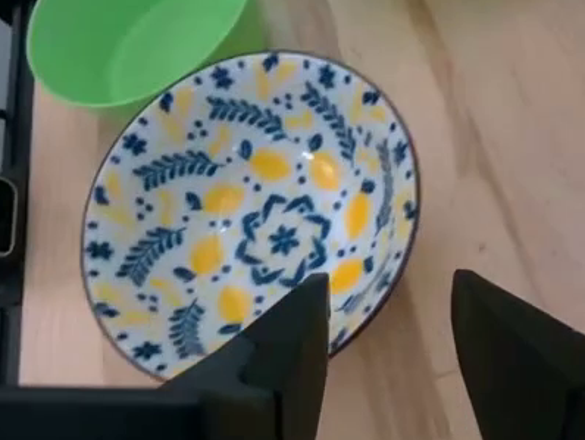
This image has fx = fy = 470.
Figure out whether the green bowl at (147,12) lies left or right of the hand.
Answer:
left
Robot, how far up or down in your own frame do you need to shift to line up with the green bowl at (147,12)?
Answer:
up 6.5cm
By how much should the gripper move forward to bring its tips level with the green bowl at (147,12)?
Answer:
roughly 19.9cm
